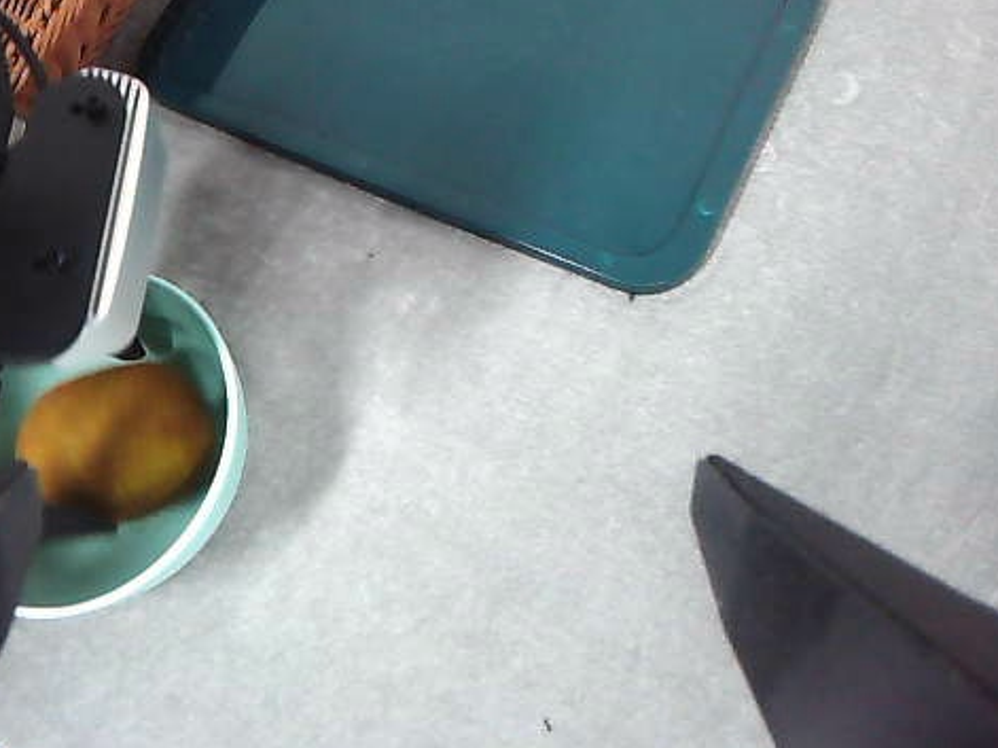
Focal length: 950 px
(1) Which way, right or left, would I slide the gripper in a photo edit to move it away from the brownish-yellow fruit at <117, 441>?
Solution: right
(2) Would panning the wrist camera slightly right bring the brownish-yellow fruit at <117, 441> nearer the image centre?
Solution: no
